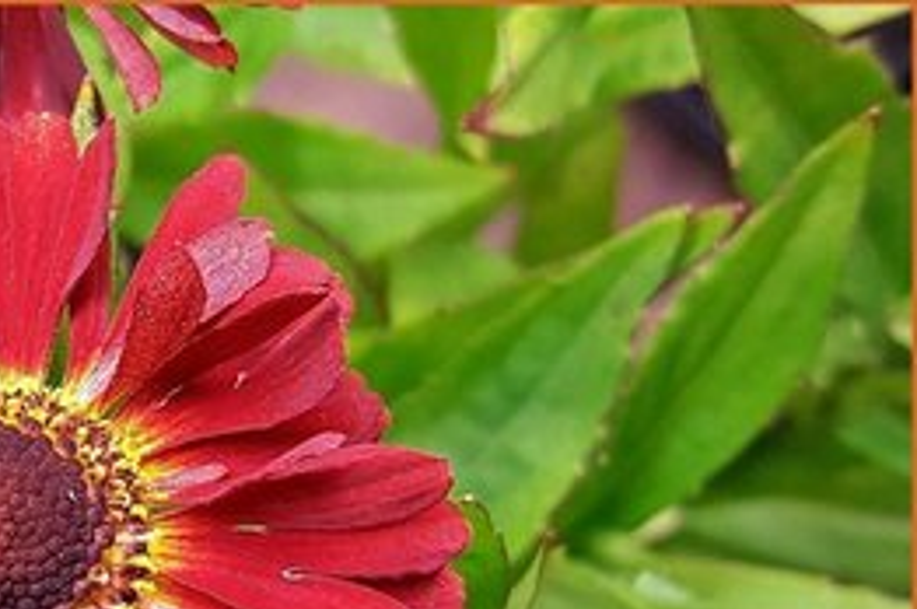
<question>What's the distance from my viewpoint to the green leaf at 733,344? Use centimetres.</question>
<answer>roughly 24.5 centimeters</answer>
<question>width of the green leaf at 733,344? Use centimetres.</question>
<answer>roughly 1.0 centimeters</answer>
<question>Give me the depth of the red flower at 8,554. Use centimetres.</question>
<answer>roughly 20.5 centimeters</answer>
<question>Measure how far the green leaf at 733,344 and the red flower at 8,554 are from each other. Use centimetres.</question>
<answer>roughly 6.5 centimeters</answer>
